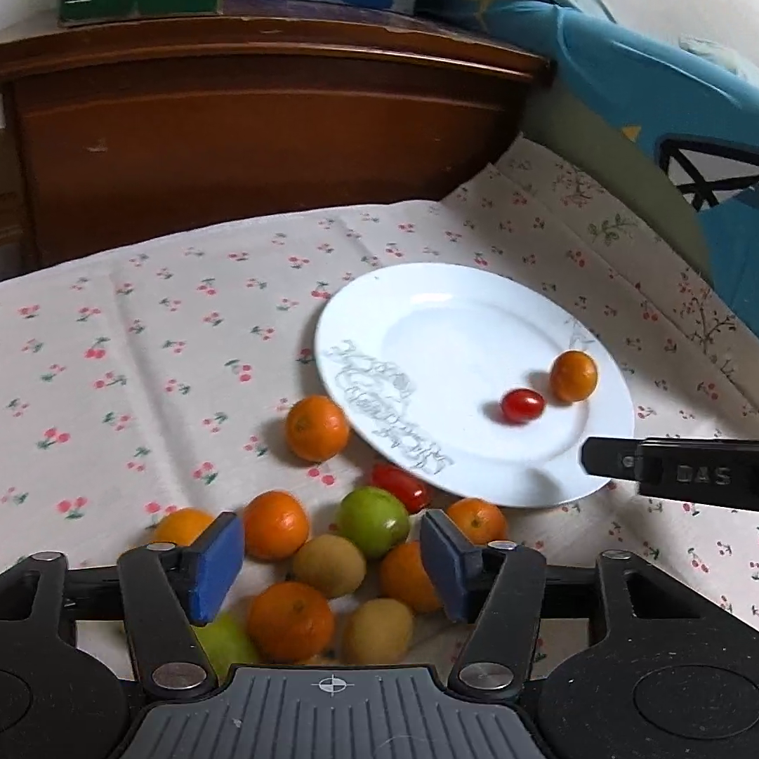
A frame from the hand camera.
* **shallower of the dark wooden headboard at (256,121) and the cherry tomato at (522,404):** cherry tomato
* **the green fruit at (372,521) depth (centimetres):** 21
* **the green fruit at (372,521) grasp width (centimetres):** 3
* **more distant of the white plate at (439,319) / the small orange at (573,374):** white plate
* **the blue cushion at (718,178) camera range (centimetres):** 27
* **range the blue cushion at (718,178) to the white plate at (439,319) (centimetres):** 24
